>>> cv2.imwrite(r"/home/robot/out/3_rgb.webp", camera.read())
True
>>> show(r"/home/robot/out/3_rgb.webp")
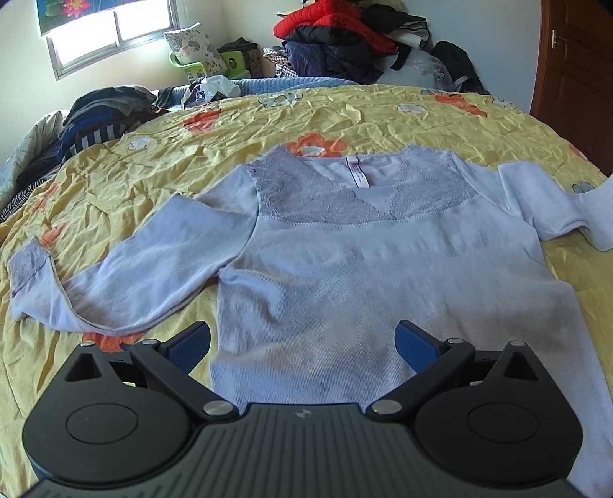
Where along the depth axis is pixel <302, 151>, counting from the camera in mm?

374 millimetres.

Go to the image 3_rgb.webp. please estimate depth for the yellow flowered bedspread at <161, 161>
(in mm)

416 millimetres.

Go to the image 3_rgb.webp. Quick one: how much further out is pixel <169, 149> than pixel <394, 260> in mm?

222 millimetres.

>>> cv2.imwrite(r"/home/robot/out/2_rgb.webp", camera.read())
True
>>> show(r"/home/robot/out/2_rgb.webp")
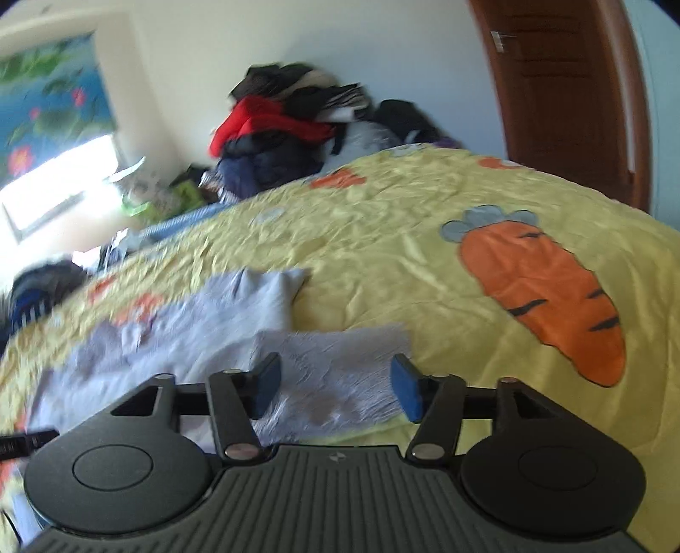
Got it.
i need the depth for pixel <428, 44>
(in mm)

1376 millimetres.

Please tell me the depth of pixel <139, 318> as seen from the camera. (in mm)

349 millimetres.

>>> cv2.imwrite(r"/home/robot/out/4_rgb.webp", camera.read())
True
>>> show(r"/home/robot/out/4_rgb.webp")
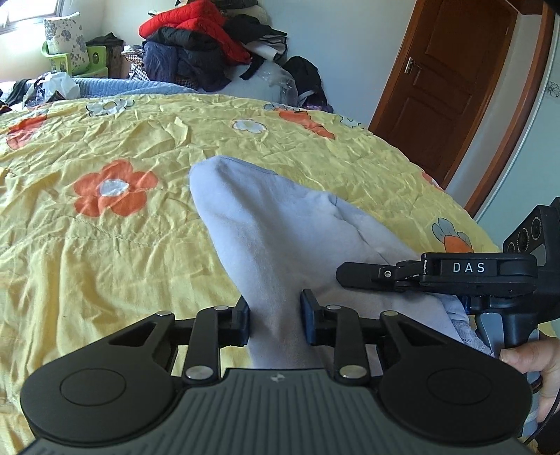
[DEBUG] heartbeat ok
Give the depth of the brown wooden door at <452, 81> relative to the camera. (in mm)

1414 millimetres.

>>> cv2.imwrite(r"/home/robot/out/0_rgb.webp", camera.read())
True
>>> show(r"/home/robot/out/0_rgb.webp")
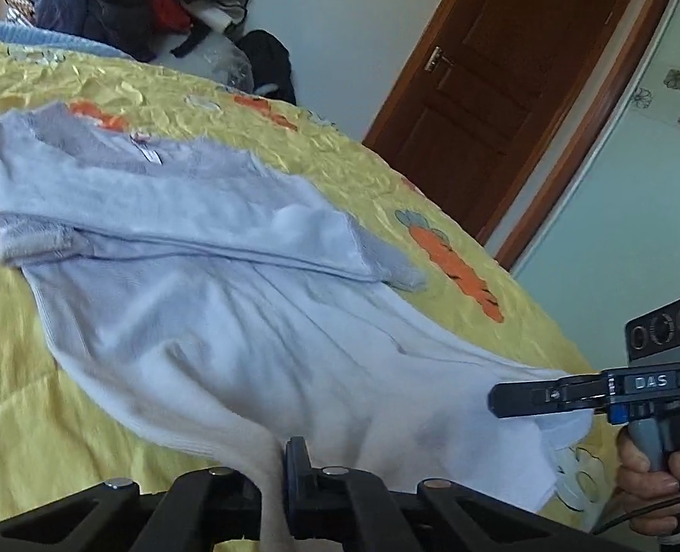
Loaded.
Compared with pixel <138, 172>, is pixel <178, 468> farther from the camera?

No.

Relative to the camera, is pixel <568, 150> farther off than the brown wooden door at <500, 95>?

No.

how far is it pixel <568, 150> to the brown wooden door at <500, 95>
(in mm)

1067 millimetres.

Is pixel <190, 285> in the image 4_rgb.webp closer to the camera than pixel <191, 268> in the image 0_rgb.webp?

Yes.

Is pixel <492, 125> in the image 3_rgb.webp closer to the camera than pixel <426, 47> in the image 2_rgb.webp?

Yes.

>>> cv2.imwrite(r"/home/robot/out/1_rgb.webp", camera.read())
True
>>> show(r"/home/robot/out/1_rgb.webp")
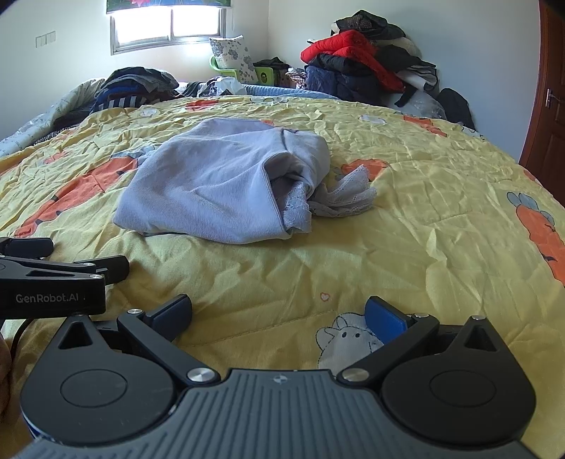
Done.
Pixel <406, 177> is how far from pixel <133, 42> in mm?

2337 millimetres.

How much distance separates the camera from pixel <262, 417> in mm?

43 millimetres.

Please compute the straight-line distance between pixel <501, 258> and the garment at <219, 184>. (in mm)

253 millimetres.

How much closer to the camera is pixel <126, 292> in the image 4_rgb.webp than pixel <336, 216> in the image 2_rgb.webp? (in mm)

260 millimetres.

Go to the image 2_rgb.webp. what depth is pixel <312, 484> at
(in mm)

47 millimetres.

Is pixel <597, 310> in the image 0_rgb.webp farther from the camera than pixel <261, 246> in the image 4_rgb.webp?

Yes.

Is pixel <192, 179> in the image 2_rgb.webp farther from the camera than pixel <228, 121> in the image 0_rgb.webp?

Yes.

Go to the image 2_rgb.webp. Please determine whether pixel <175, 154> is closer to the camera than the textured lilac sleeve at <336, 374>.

No.

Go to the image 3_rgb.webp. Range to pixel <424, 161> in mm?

324 millimetres.

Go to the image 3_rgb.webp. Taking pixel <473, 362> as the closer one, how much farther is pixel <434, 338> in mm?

27 millimetres.

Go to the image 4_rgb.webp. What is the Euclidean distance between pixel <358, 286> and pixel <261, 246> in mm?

77 millimetres.

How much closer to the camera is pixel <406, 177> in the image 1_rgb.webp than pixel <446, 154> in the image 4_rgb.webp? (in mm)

1512 millimetres.

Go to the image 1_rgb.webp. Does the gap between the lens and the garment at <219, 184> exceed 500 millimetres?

No.

